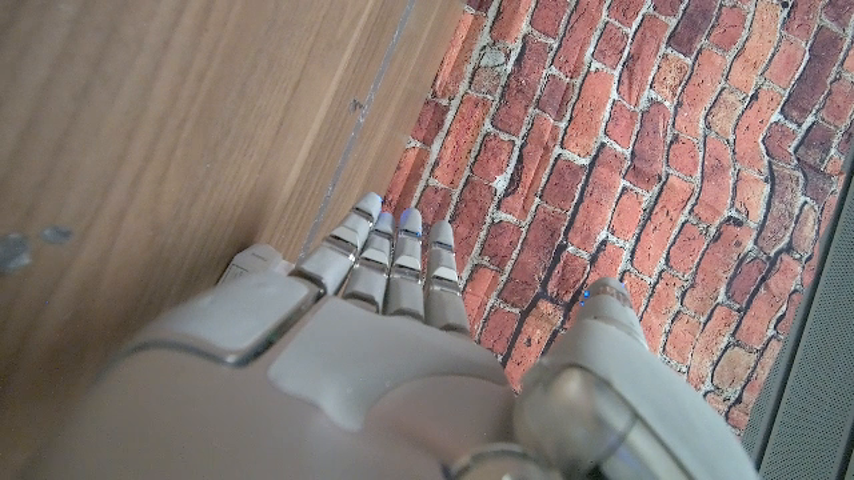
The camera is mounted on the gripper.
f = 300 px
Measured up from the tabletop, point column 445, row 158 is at 7.9 cm.
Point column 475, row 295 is 23.2 cm above the tabletop.
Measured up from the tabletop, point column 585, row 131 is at 30.6 cm.
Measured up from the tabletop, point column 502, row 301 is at 28.5 cm.
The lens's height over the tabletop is 11.6 cm.
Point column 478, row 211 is 17.6 cm above the tabletop.
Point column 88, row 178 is 0.0 cm above the tabletop.
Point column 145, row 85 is 0.0 cm above the tabletop.
